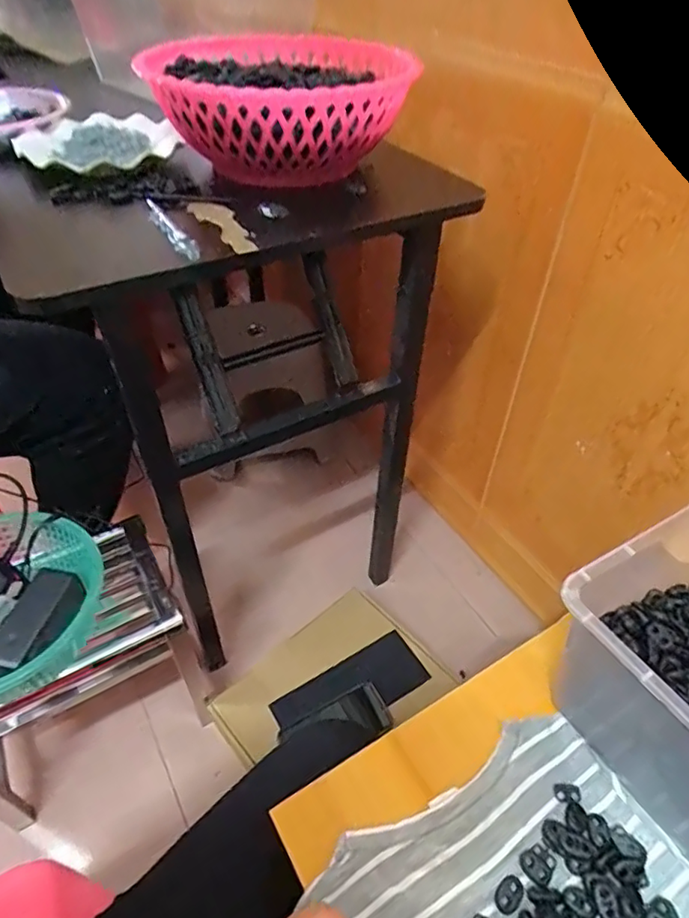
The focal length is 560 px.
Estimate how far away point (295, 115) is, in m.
0.603
